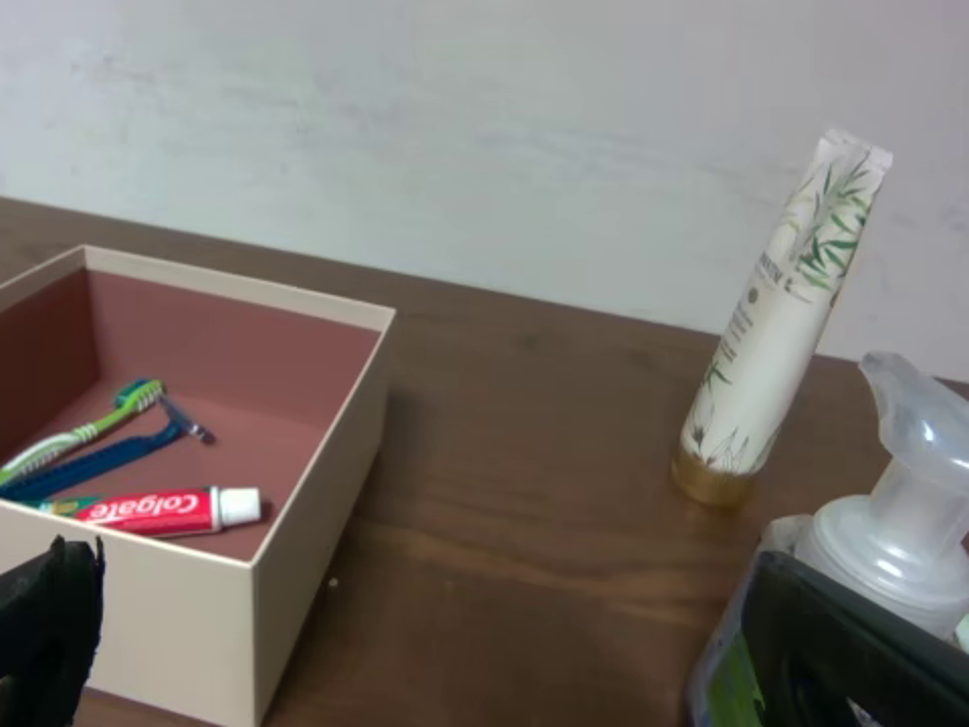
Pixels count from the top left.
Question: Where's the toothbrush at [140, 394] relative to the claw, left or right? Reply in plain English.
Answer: Left, as far as I can tell.

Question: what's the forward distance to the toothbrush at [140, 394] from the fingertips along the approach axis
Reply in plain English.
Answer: Roughly 0.28 m.

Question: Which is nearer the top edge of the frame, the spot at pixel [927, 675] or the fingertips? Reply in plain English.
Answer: The fingertips are closer to the top edge than the spot at pixel [927, 675].

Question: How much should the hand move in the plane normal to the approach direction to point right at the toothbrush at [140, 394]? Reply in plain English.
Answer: Go 0.17 m left and 0.11 m down.

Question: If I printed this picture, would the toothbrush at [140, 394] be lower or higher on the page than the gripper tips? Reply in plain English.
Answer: In the picture, the toothbrush at [140, 394] appears higher than the gripper tips.

